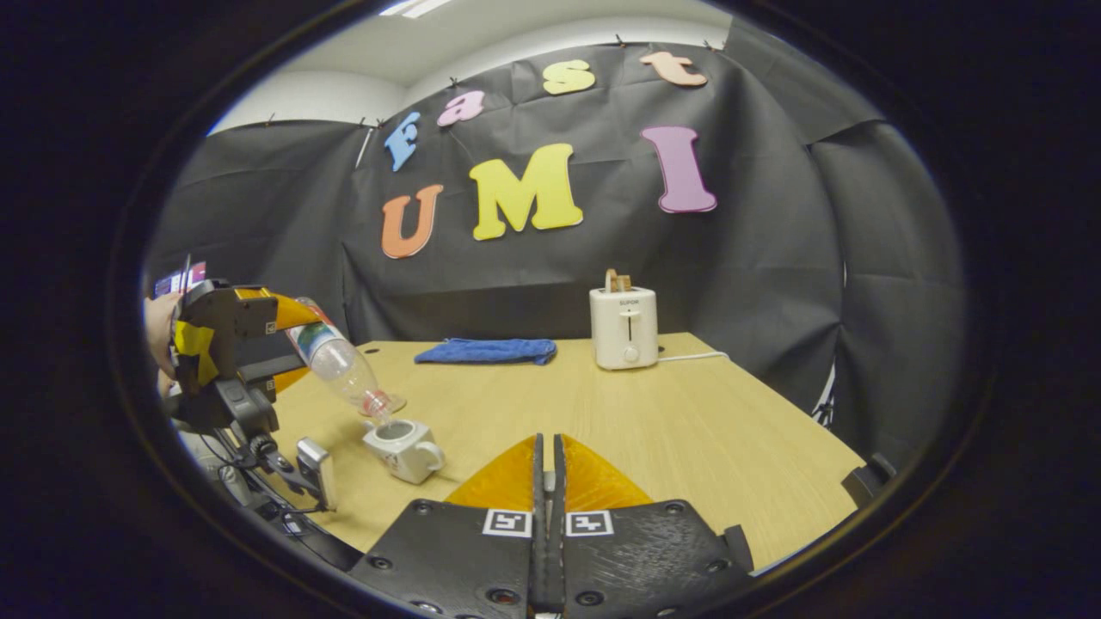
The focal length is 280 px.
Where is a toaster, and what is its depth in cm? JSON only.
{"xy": [625, 327], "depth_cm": 50.0}
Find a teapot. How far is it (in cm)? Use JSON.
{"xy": [402, 447], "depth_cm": 19.0}
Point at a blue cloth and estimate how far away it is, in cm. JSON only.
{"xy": [486, 351], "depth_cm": 65.5}
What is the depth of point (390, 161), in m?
0.933
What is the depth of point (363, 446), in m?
0.257
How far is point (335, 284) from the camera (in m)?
0.975
